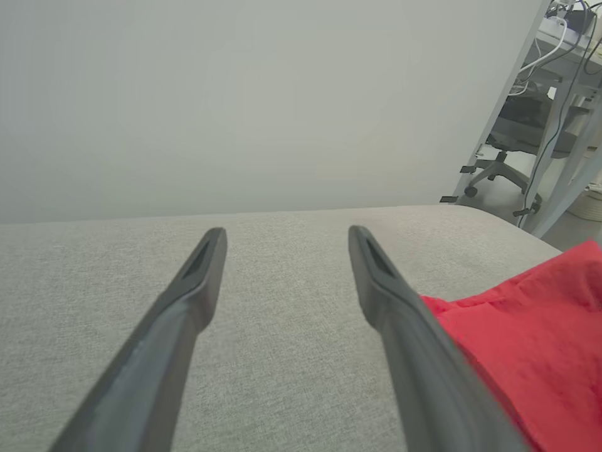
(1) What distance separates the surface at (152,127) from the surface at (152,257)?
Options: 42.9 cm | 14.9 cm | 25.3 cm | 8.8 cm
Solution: 25.3 cm
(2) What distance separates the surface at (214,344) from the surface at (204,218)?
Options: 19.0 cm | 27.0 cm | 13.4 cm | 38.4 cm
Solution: 19.0 cm
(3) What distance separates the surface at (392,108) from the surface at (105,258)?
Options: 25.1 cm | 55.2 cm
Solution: 55.2 cm
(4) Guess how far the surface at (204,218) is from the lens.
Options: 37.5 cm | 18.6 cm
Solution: 37.5 cm
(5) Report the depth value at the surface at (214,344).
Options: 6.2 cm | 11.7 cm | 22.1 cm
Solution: 22.1 cm
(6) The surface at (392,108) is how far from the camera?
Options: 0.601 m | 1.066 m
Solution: 0.601 m
